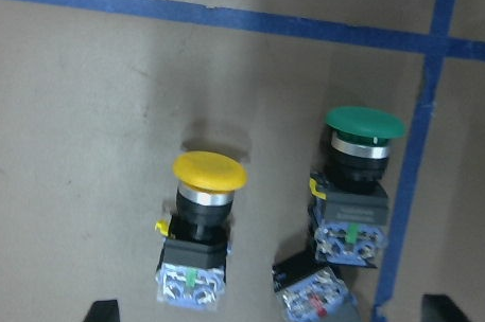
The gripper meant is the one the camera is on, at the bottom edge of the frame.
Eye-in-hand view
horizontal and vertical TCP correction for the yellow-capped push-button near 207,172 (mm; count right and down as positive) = (-23, -28)
